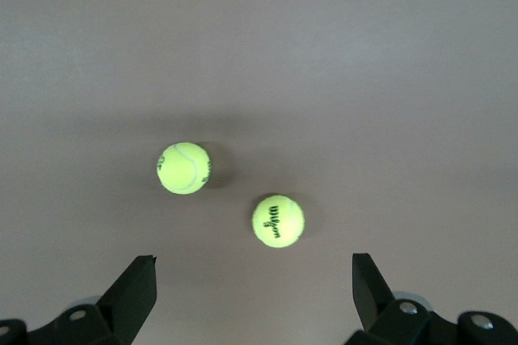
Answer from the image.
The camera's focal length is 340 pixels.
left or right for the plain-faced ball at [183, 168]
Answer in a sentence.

To reach the plain-faced ball at [183, 168], the hand has to go left.

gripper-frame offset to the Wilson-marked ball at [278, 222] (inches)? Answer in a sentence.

In the end effector's own frame, reaching the Wilson-marked ball at [278, 222] takes a move of 0.7 in to the right, 3.0 in down and 10.0 in forward.

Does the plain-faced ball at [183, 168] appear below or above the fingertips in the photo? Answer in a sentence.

In the photo, the plain-faced ball at [183, 168] is above the fingertips.

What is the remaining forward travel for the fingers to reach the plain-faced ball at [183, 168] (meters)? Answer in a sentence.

Depth-wise, along the approach, the plain-faced ball at [183, 168] lies in front of the fingers by 0.253 m.

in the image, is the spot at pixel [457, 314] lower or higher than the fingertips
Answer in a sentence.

The spot at pixel [457, 314] is lower in the image.

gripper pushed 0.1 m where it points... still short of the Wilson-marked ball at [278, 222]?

yes

